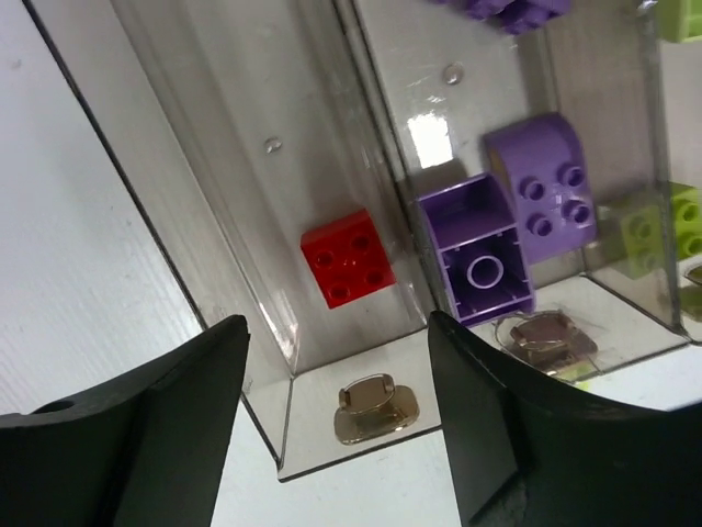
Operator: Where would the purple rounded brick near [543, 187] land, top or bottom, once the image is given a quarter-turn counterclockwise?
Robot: top
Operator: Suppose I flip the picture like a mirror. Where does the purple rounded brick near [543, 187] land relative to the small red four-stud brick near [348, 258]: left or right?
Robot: left
